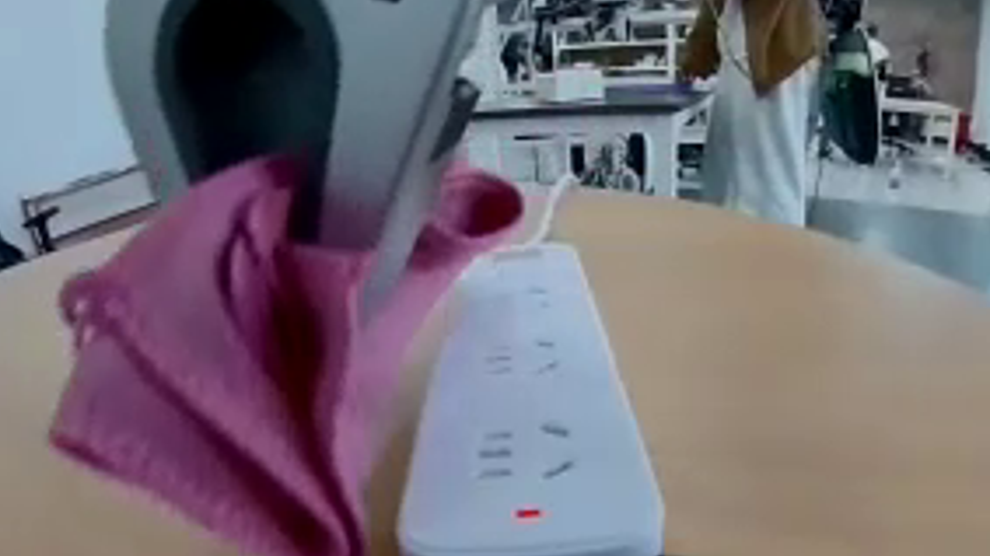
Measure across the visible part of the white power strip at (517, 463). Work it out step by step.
Actual span ≈ 4.9 cm
Opposite edges: (404, 501), (639, 423)
Span in the image = √((639 - 404)² + (501 - 423)²) = 248 px
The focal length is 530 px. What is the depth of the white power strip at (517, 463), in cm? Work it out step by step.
Distance from the camera = focal length · actual span / span in the image = 530 · 4.9 / 248 = 10.5 cm
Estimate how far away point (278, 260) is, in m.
0.116
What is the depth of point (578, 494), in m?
0.091
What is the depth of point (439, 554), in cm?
8.3
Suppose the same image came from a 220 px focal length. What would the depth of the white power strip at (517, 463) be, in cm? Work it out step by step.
Distance from the camera = focal length · actual span / span in the image = 220 · 4.9 / 248 = 4.3 cm
